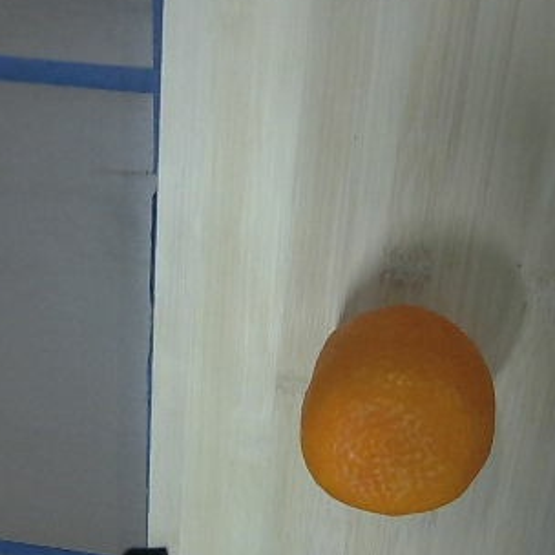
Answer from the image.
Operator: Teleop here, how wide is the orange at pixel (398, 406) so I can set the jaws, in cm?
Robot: Something like 6.2cm.
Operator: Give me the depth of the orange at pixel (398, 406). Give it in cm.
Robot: I'd estimate 26.1cm.
